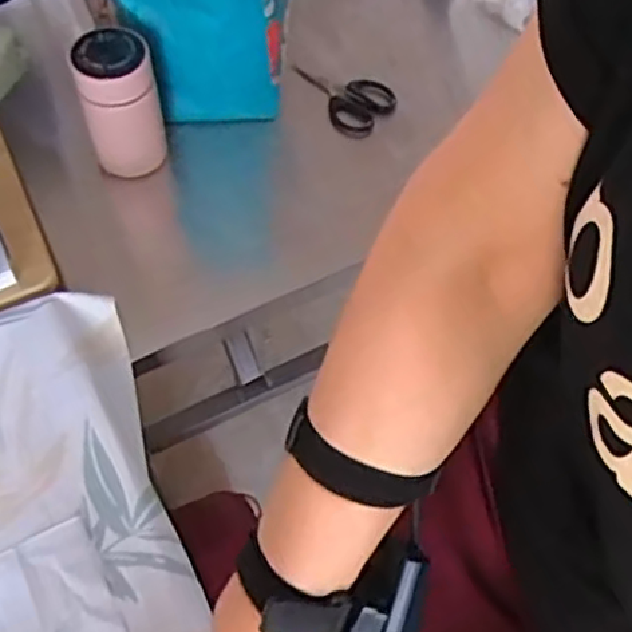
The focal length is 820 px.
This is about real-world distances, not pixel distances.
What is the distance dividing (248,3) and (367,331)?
0.412m

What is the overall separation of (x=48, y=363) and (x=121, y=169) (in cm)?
22.5

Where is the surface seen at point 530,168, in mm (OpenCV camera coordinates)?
(85, -59, 318)

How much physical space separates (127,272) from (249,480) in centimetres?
51.7

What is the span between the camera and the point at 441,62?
87.2 cm

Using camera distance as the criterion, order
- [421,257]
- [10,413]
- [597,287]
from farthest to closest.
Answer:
[10,413]
[421,257]
[597,287]

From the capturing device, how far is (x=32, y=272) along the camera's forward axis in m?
0.657

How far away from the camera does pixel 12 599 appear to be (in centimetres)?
53.4

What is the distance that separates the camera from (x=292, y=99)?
0.822 meters

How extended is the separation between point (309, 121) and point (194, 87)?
0.401 ft

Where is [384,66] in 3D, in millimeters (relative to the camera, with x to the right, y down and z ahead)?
(74, -266, 857)

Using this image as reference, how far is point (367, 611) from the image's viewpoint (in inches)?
16.34

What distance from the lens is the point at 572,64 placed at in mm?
288

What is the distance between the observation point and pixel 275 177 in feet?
2.591

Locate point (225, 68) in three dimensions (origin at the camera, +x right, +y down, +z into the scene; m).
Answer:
(-0.080, -0.224, 0.736)

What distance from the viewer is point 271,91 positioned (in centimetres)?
78.2

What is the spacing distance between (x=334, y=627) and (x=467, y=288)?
18.0cm

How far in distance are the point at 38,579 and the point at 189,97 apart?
439 millimetres

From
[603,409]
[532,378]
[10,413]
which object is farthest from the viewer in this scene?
[10,413]

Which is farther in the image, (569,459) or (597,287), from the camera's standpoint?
(569,459)

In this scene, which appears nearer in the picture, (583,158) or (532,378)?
(583,158)

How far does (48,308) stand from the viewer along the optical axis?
0.642 metres

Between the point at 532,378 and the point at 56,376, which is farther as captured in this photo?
the point at 56,376
